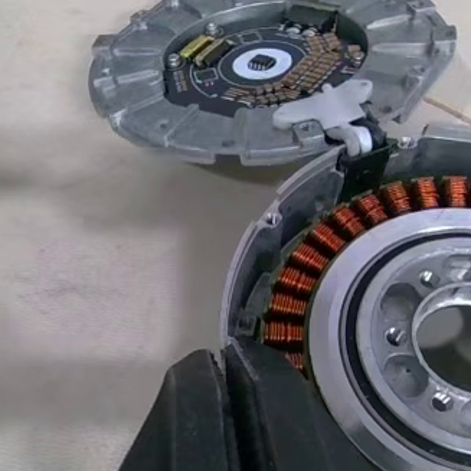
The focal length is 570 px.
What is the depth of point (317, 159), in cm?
12.3
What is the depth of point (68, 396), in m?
0.129
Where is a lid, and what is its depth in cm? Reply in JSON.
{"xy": [193, 81], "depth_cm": 15.2}
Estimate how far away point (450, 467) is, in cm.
9.5
